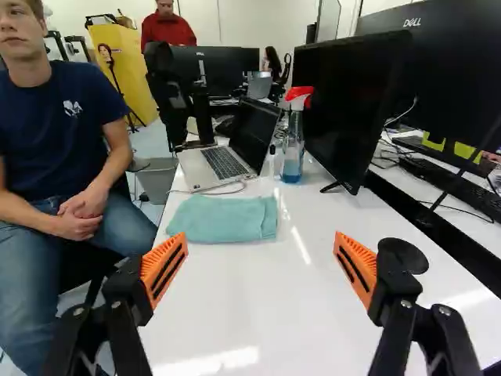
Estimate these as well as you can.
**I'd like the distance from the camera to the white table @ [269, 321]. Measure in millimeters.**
Around 269 mm.

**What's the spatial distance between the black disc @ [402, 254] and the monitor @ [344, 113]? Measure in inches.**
Around 13.6 in.

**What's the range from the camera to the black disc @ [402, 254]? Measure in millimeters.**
Around 370 mm.

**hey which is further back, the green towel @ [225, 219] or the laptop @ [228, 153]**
The laptop.

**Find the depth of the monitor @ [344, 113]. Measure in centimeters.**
Around 46.8 cm.

